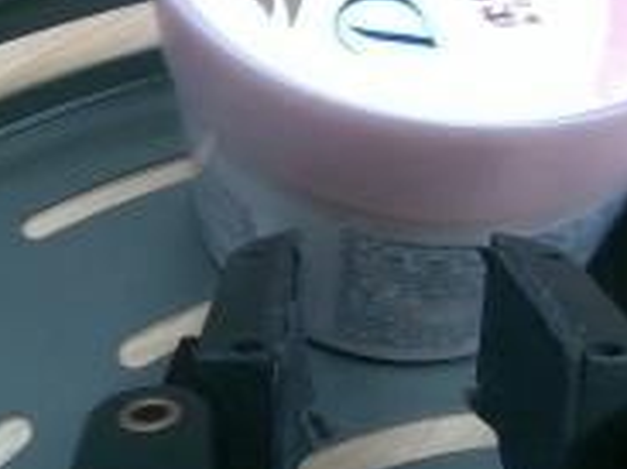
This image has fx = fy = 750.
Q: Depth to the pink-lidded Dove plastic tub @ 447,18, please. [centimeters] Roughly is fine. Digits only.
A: 11
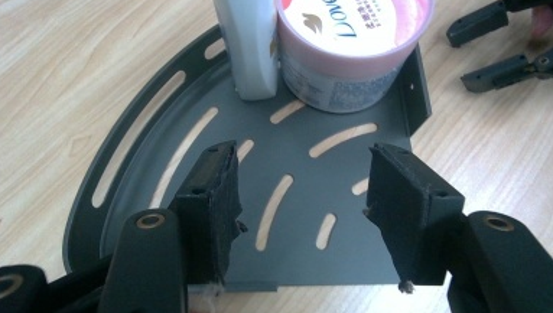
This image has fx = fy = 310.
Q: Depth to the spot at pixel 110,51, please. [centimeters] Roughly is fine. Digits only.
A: 27
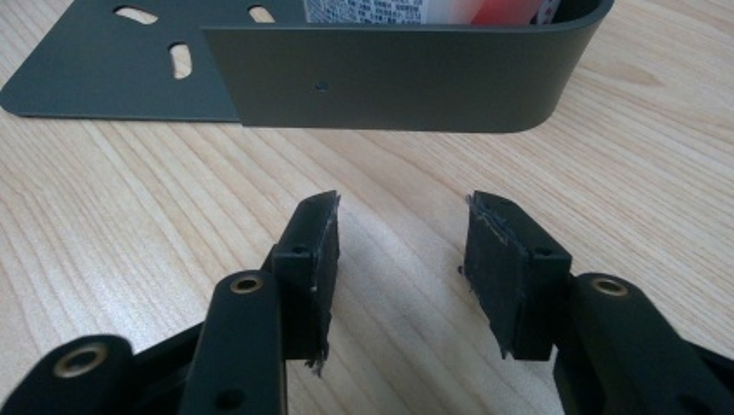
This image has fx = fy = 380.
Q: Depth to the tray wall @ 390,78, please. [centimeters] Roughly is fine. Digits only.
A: 12
